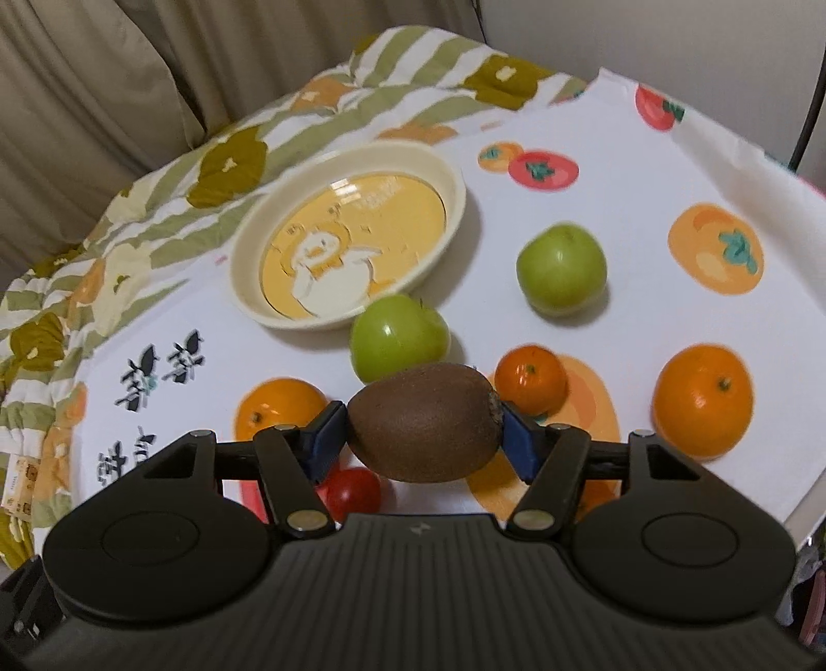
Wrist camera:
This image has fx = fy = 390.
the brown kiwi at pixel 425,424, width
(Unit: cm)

5.1 cm

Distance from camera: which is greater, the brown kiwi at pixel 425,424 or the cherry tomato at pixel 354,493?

the cherry tomato

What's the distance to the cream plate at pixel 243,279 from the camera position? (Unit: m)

0.286 m

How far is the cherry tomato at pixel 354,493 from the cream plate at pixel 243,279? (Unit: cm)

19.5 cm

